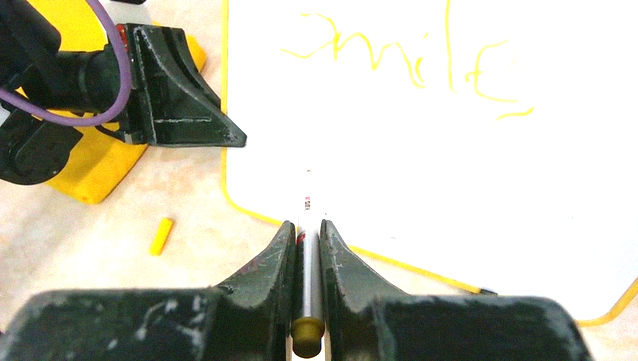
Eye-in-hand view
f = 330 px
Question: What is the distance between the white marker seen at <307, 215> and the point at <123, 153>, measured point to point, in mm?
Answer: 321

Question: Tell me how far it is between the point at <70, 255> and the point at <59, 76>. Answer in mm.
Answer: 196

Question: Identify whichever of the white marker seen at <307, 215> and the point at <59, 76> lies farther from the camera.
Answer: point at <59, 76>

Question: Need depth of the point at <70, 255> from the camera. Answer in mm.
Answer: 354

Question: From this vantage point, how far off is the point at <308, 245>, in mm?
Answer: 127

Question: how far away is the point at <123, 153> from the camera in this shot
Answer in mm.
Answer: 381

